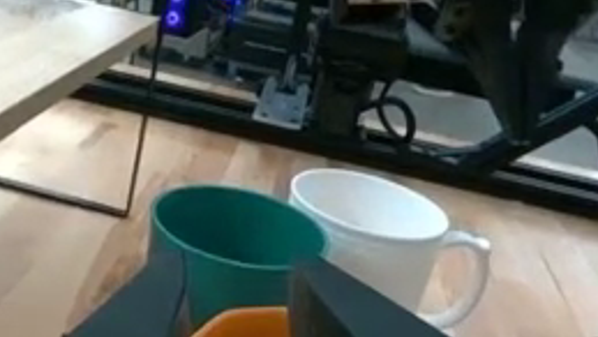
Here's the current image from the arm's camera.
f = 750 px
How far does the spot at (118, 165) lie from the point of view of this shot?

61.3 cm

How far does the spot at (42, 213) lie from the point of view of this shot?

49.8 cm

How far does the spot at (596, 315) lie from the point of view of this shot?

58.5 cm

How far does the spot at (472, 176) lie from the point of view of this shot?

79.0 cm

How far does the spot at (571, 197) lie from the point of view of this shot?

78.7 cm

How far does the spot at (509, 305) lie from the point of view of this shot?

56.4 cm

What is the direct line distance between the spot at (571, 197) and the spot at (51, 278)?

54.5 cm

